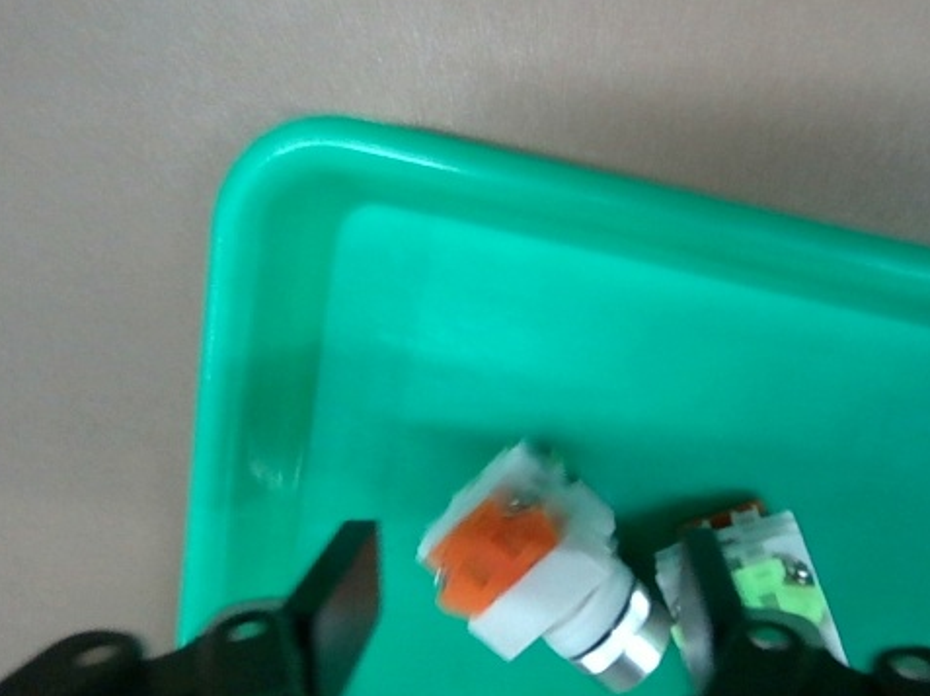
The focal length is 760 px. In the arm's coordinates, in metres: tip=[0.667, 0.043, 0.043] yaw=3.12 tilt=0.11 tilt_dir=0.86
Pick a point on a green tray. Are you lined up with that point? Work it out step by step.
Green tray: at (882, 353)
Spot straight below the gripper: (536, 553)
Error right in the image ≈ 0.085 m
Error up in the image ≈ 0.042 m
Image right, in the arm's axes = (cos(yaw), sin(yaw)) = (cos(3.12), sin(3.12)) = (-1.000, 0.022)
Image up, in the arm's axes = (-sin(yaw), cos(yaw)) = (-0.022, -1.000)
Move = error right × image right + error up × image up = 0.085 × (-1.000, 0.022) + 0.042 × (-0.022, -1.000) = (-0.086, -0.040) m
Goal = tip + move = (0.667, 0.043) + (-0.086, -0.040) = (0.581, 0.003) m
Distance to move = √((-0.086)² + (-0.040)²) = 0.095 m
Lined up (within 0.02 m)? 0.095 ≥ 0.02, so no
